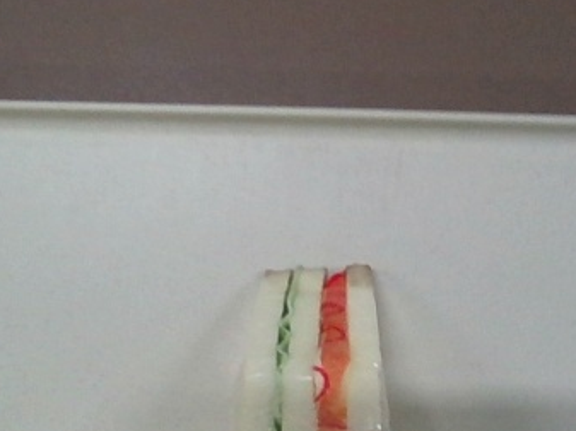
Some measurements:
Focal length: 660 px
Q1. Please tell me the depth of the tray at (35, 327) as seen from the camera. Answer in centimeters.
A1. 28.5

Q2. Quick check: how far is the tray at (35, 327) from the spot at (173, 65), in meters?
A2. 0.126

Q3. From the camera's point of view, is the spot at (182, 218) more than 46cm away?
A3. No

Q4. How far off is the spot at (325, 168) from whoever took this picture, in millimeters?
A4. 285

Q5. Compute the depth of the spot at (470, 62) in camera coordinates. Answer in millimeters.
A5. 286

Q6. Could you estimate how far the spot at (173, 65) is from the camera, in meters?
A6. 0.293

